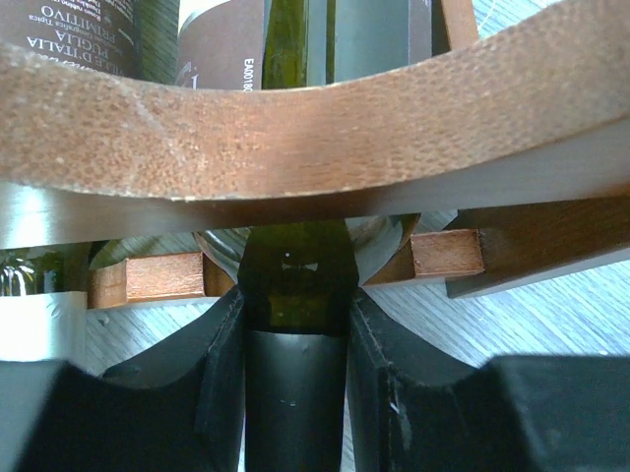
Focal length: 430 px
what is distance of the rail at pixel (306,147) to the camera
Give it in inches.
Approximately 2.2 inches

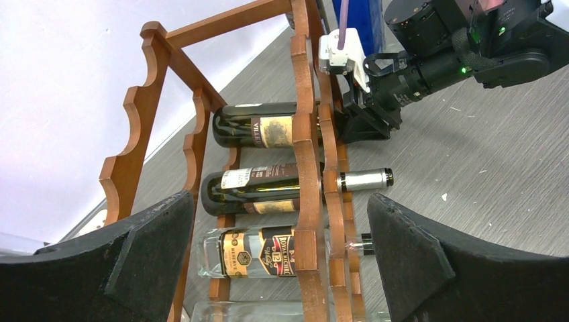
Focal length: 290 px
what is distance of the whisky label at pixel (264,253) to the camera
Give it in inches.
Approximately 15.2 inches

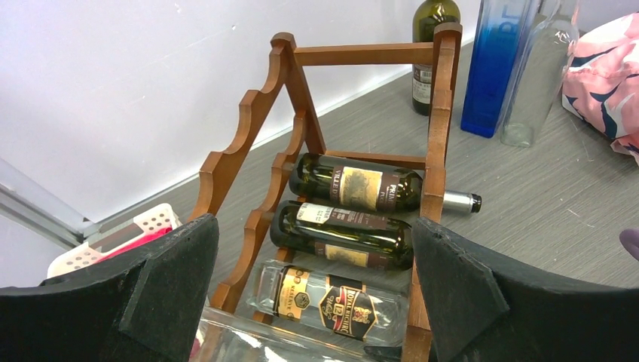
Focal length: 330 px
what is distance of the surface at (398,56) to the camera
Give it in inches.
Approximately 15.5 inches

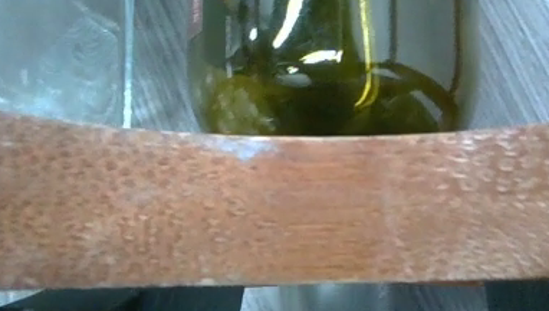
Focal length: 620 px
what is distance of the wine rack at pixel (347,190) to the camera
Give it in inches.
Approximately 2.5 inches

